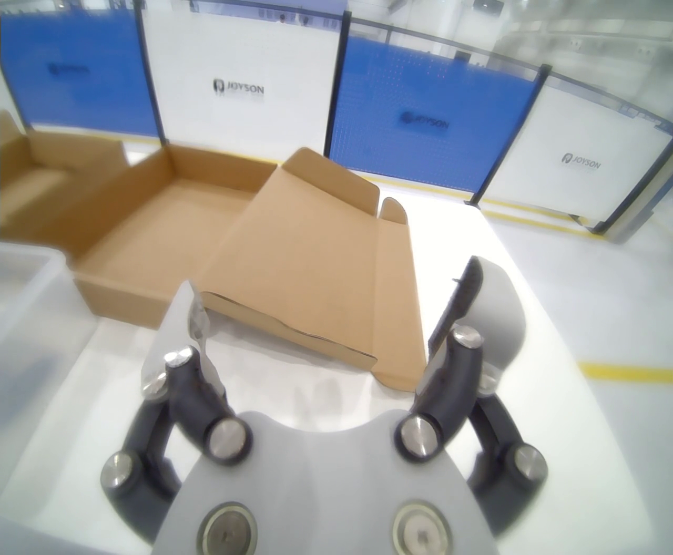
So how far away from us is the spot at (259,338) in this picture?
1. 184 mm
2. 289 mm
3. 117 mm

2

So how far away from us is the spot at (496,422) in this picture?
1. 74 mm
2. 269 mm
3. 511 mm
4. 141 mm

1

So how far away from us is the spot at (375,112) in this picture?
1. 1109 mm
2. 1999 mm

2

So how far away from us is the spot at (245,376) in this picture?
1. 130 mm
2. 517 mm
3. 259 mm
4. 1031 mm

3

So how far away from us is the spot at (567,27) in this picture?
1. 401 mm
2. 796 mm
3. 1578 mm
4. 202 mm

3

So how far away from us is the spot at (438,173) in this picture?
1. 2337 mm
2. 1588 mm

1

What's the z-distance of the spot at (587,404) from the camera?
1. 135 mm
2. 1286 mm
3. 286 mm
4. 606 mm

3

